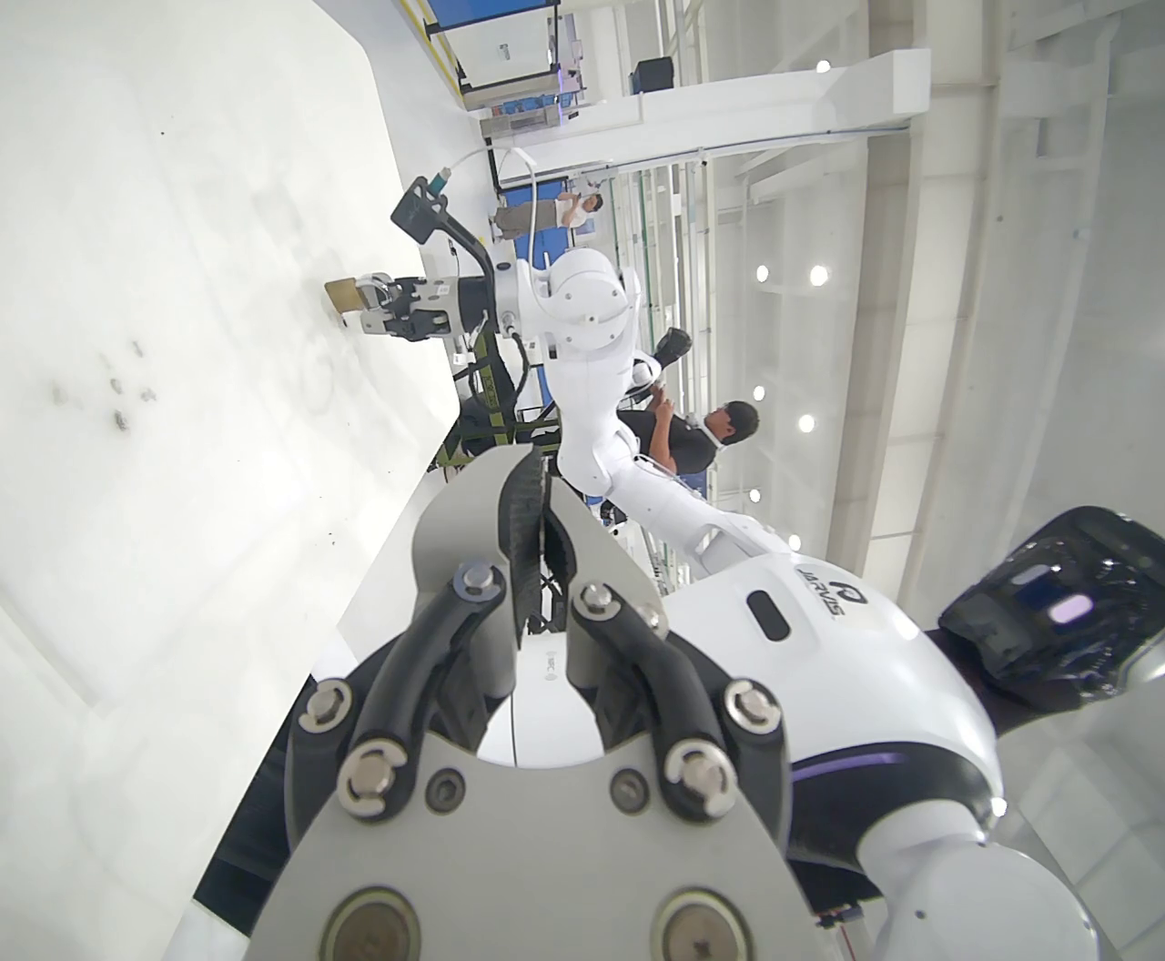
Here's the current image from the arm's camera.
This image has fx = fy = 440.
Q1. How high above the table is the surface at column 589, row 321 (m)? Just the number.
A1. 0.264

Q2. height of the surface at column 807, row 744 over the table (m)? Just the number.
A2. 0.388

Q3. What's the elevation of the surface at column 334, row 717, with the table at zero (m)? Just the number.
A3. 0.195

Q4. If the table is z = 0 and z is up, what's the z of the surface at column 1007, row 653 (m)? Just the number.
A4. 0.625

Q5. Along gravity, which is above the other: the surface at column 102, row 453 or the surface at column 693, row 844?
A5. surface at column 693, row 844

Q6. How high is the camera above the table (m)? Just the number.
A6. 0.243

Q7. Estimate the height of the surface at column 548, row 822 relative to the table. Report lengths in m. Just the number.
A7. 0.232

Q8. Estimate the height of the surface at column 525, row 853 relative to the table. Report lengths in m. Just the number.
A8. 0.229

